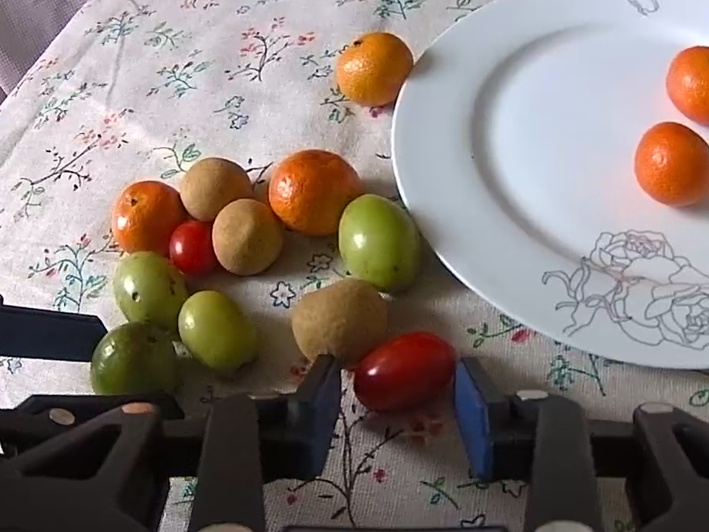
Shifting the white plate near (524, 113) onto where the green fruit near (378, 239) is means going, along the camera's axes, 58 millimetres to the left, 51 millimetres down and 46 millimetres back.
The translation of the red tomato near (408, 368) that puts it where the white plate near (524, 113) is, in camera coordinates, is 49 millimetres to the right, 87 millimetres up and 68 millimetres forward.
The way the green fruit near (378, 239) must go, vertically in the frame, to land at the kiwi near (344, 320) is down.
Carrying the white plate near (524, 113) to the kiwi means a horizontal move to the left in the frame.
